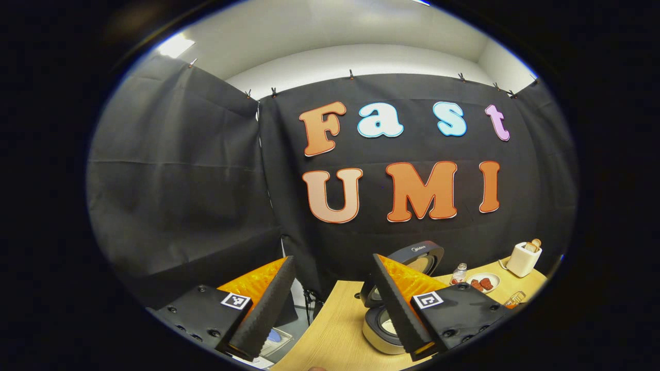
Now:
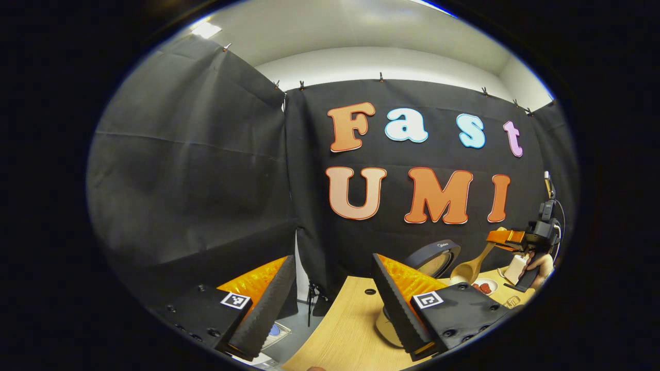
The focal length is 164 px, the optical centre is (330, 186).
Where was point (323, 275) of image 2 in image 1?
[315, 280]
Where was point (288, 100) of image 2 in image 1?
[261, 108]
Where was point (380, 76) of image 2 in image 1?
[350, 73]
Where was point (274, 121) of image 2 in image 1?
[247, 132]
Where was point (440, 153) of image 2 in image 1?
[419, 146]
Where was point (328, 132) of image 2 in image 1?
[301, 136]
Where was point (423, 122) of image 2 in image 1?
[397, 115]
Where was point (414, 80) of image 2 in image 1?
[385, 73]
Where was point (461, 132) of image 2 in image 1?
[439, 121]
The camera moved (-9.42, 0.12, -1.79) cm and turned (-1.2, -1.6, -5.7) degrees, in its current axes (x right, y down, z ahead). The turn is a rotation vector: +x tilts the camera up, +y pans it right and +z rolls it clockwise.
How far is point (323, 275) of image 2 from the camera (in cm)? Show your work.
Match in image 1: (315, 280)
Lens distortion: too large to triangulate
Estimated depth ≈ 102.3 cm
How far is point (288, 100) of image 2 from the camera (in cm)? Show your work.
Match in image 1: (261, 108)
Lens distortion: too large to triangulate
Estimated depth ≈ 93.0 cm
